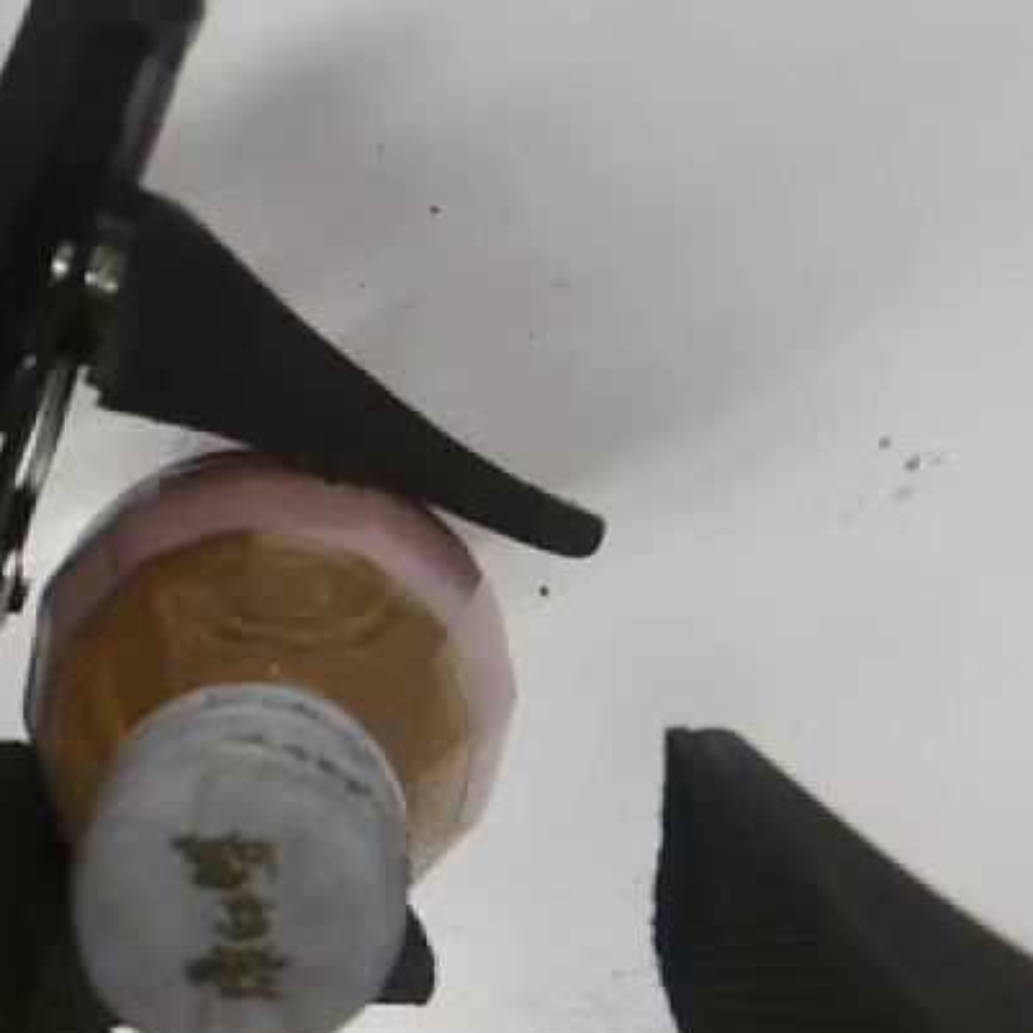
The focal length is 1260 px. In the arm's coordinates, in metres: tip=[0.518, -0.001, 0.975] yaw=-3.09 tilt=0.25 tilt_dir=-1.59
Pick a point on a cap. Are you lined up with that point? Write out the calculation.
Cap: at (240, 882)
Spot straight below the gripper: (359, 834)
Offset right in the image ≈ -0.010 m
Offset up in the image ≈ 0.008 m, after correcting for the viewing angle (in raw pixels, the point is below the landing spot)
Image right, in the arm's axes = (cos(yaw), sin(yaw)) = (cos(-3.09), sin(-3.09)) = (-0.999, -0.052)
Image up, in the arm's axes = (-sin(yaw), cos(yaw)) = (0.052, -0.999)
Move = offset right × image right + offset up × image up = -0.010 × (-0.999, -0.052) + 0.008 × (0.052, -0.999) = (0.010, -0.007) m
New position = tip + move = (0.518, -0.001) + (0.010, -0.007) = (0.528, -0.008) m
Length of the move = √(0.010² + (-0.007)²) = 0.012 m
Lined up (within 0.02 m)? 0.012 < 0.02, so yes
